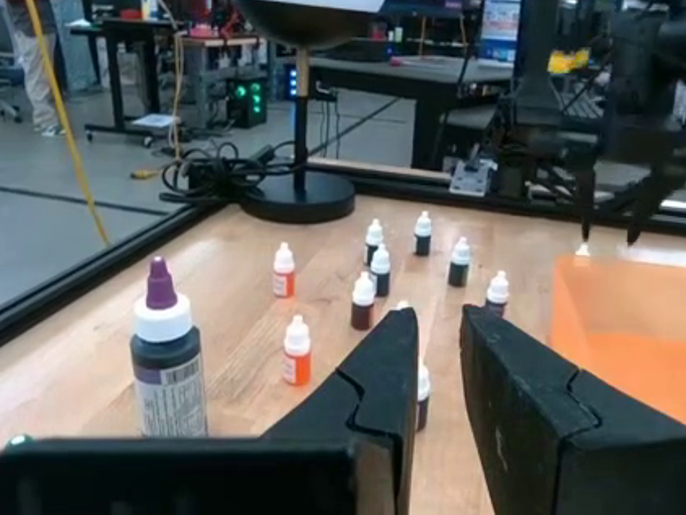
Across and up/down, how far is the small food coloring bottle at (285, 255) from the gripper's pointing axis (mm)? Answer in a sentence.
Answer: It's 100 mm left and 128 mm down.
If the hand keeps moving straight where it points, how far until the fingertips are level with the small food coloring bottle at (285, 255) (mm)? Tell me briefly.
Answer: 336 mm.
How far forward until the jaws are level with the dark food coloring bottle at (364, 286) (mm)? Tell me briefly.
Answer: 286 mm or so.
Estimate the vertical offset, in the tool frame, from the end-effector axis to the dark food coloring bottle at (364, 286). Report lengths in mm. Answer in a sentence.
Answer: The gripper should go 133 mm down.
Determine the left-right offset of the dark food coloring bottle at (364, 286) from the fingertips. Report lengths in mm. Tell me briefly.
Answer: Estimate: 27 mm left.
